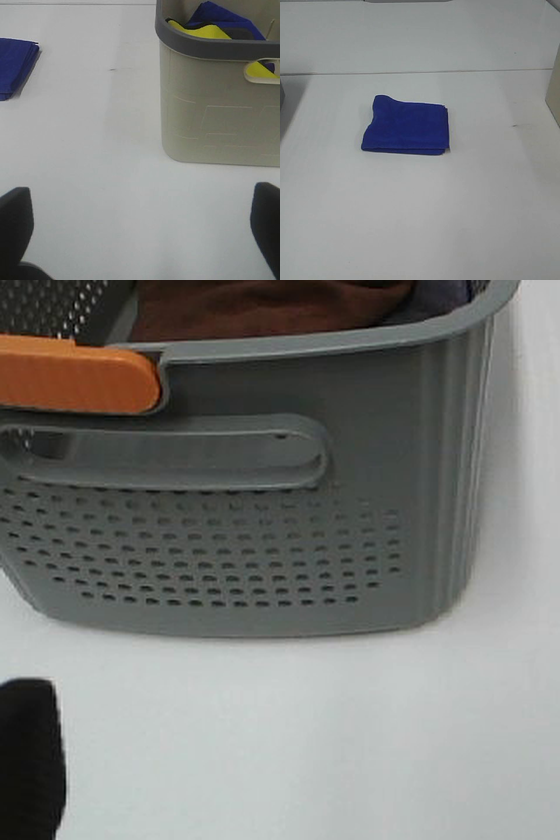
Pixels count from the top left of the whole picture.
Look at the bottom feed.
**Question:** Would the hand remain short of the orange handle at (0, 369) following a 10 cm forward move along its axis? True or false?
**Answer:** true

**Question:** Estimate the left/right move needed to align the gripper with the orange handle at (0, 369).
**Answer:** left by 0.125 m

